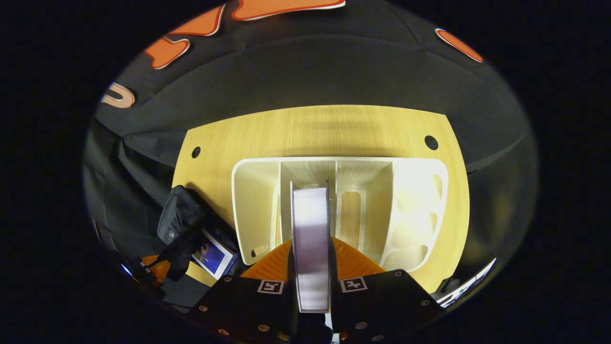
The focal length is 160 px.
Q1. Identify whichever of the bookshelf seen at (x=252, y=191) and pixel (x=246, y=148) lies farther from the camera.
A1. Pixel (x=246, y=148).

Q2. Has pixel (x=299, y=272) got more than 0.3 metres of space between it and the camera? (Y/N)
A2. N.

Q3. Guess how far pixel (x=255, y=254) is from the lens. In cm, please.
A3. 29.2 centimetres.

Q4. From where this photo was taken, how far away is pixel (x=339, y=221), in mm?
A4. 354 millimetres.

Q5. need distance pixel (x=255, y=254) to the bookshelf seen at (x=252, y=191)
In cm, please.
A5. 16.8 centimetres.

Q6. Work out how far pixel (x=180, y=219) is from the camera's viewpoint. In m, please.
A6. 0.331 metres.

